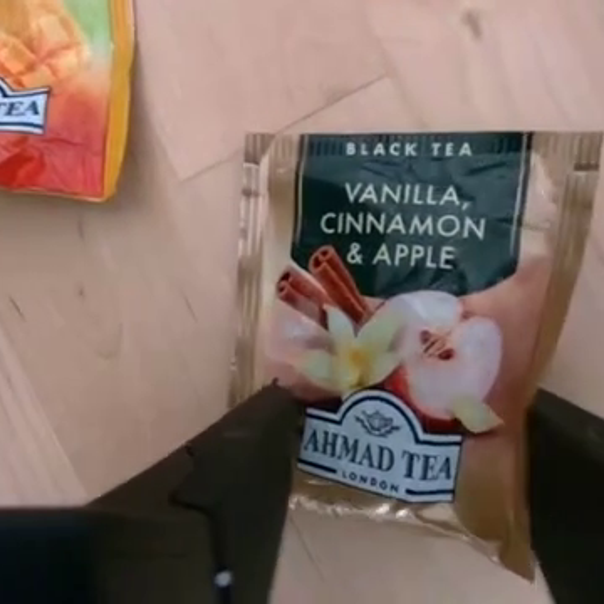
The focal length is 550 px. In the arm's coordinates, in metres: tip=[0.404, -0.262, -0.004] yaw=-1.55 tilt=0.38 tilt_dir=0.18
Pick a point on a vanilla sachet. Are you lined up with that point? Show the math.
Vanilla sachet: at (413, 328)
Going straight down, the gripper lands at: (397, 397)
Offset right in the picture ≈ 0.001 m
Offset up in the picture ≈ 0.014 m
Picture right, in the arm's axes = (cos(yaw), sin(yaw)) = (cos(-1.55), sin(-1.55)) = (0.021, -1.000)
Picture up, in the arm's axes = (-sin(yaw), cos(yaw)) = (1.000, 0.021)
Move = offset right × picture right + offset up × picture up = 0.001 × (0.021, -1.000) + 0.014 × (1.000, 0.021) = (0.014, -0.001) m
Goal = tip + move = (0.404, -0.262) + (0.014, -0.001) = (0.418, -0.263) m
Distance to move = √(0.014² + (-0.001)²) = 0.014 m
Lined up (within 0.02 m)? 0.014 < 0.02, so yes
